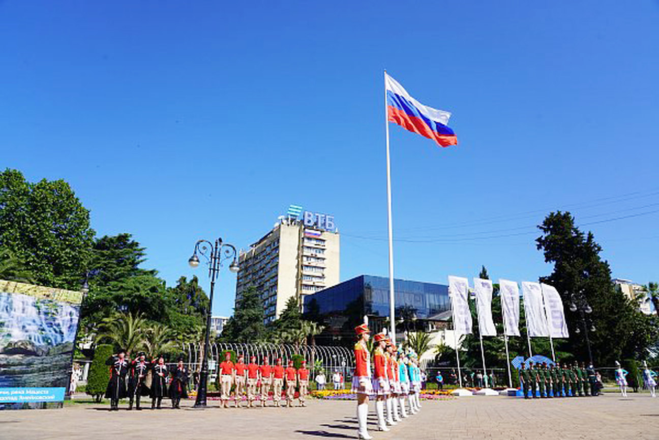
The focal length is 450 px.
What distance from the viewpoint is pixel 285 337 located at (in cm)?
6531

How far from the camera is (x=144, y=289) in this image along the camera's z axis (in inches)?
1801

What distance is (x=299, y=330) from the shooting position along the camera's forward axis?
230 feet

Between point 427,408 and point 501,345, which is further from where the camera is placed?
point 501,345

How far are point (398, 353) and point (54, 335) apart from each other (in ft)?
44.5

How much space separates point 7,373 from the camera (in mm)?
16375

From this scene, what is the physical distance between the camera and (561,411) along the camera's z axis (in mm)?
15727

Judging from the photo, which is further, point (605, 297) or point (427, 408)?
point (605, 297)

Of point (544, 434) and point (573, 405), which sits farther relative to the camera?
point (573, 405)

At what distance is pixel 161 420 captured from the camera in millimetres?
12430

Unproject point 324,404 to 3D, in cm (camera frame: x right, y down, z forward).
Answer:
(-24, 908, 2223)

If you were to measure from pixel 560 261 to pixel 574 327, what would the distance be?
24.4ft

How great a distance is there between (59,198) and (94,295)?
31.9 feet

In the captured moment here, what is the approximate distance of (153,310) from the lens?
46875mm

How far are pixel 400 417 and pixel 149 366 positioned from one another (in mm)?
9831

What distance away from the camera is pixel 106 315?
43625mm

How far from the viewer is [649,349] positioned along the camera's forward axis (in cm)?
4881

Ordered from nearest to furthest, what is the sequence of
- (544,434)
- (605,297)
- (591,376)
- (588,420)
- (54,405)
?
(544,434)
(588,420)
(54,405)
(591,376)
(605,297)

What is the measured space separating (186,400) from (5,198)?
24.1 metres

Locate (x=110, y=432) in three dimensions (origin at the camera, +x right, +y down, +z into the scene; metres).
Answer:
(-4.51, 4.36, 9.25)

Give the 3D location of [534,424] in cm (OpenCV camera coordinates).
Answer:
(517, 515, 1137)

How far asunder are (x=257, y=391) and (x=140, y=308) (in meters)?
28.5

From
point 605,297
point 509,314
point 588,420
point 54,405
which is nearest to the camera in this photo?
point 588,420
